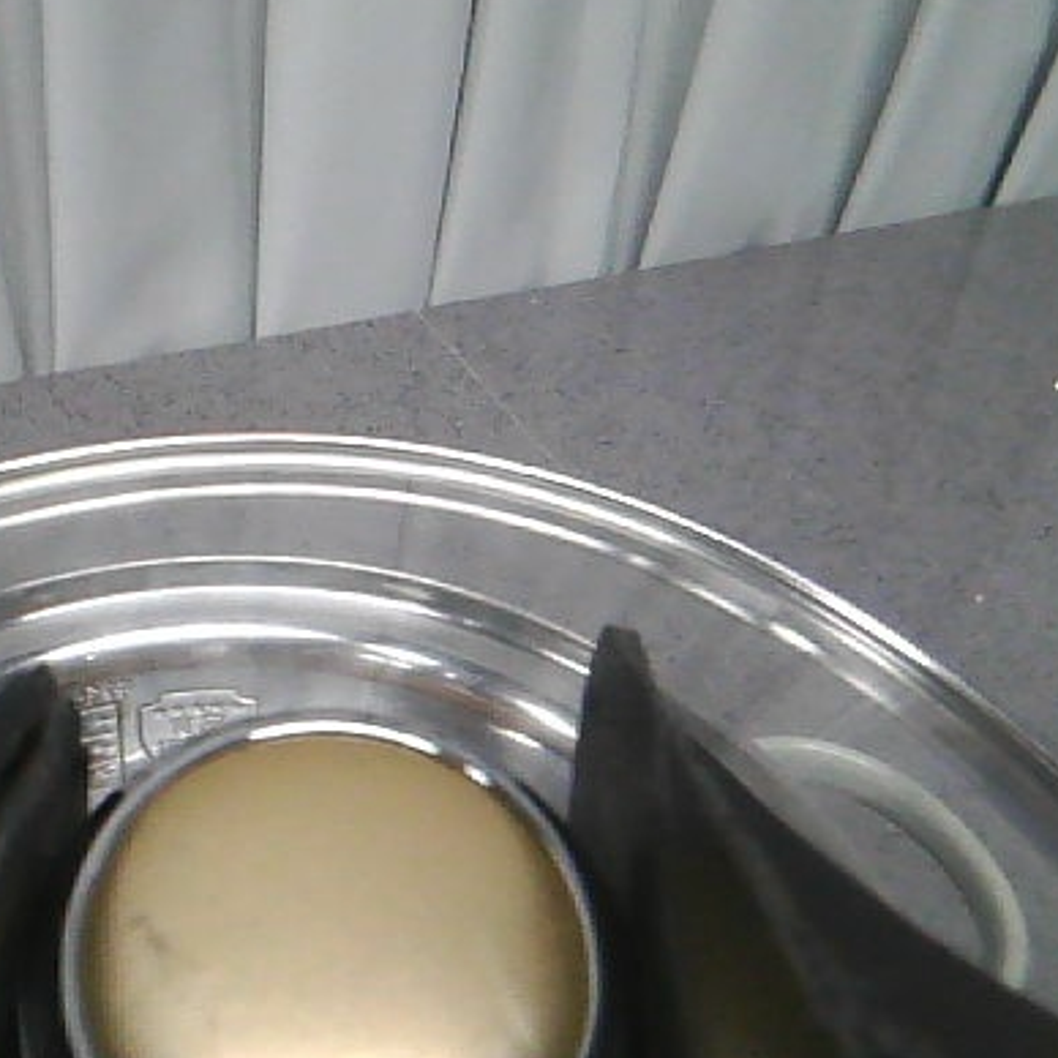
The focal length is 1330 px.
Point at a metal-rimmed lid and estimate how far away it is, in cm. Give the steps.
Pixel: (334, 942)
Endpoints: (63, 990), (587, 915)
Apparent span = sqrt((587 - 63)^2 + (990 - 915)^2) = 529 px
Physical span ≈ 3.9 cm
Depth = focal length * physical span / apparent span = 1330 * 3.9 / 529 = 9.8 cm
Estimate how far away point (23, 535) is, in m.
0.191
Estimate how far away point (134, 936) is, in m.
0.098
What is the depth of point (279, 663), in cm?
20.6
